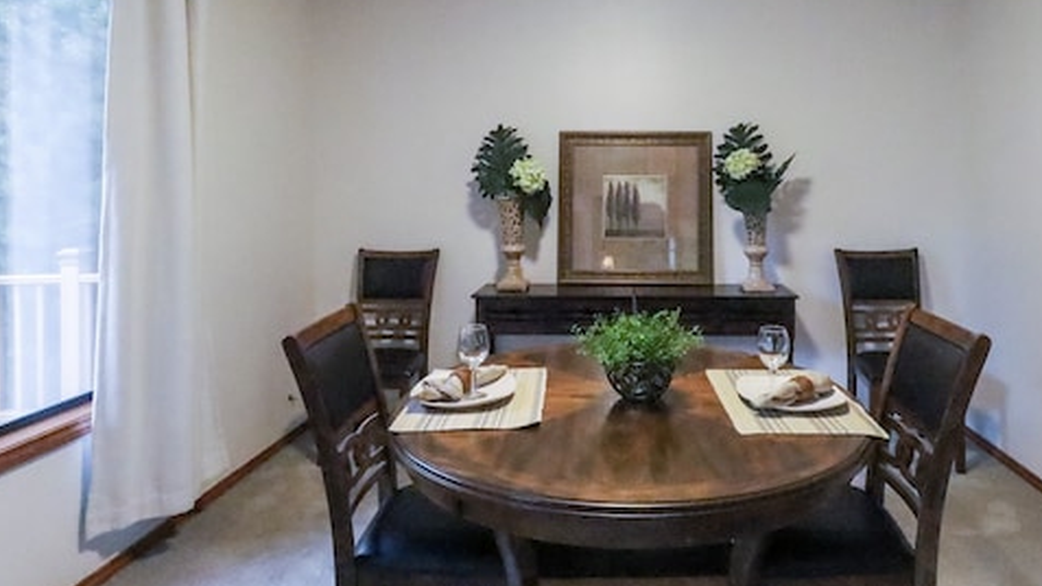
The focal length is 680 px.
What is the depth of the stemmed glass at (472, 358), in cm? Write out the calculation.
Opposite edges: (475, 322), (469, 394)
Physical size: about 18.7 cm
Size in the image = sqrt((475 - 469)^2 + (394 - 322)^2) = 72 px
Distance = focal length * physical size / size in the image = 680 * 18.7 / 72 = 176.6 cm
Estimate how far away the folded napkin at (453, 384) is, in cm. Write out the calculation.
Opposite edges: (410, 392), (514, 383)
Physical size: about 25.7 cm
Size in the image = sqrt((514 - 410)^2 + (392 - 383)^2) = 104 px
Distance = focal length * physical size / size in the image = 680 * 25.7 / 104 = 168.0 cm
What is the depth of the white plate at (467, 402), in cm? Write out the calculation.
Opposite edges: (421, 406), (516, 378)
Physical size: about 24.3 cm
Size in the image = sqrt((516 - 421)^2 + (406 - 378)^2) = 99 px
Distance = focal length * physical size / size in the image = 680 * 24.3 / 99 = 166.9 cm
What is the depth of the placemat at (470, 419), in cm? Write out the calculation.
Opposite edges: (397, 412), (545, 403)
Physical size: about 34.3 cm
Size in the image = sqrt((545 - 397)^2 + (412 - 403)^2) = 148 px
Distance = focal length * physical size / size in the image = 680 * 34.3 / 148 = 157.6 cm
